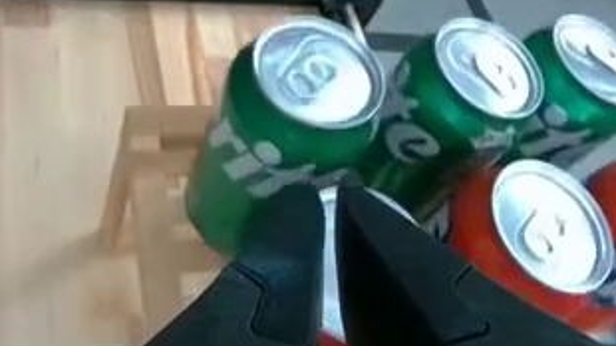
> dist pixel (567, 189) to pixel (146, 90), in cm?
approximately 39.2 cm
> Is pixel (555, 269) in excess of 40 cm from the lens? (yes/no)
no
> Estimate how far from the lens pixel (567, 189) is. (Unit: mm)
approximately 266 mm
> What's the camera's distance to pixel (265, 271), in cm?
approximately 7.5 cm
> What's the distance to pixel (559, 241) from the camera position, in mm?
approximately 252 mm
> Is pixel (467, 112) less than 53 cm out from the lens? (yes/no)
yes
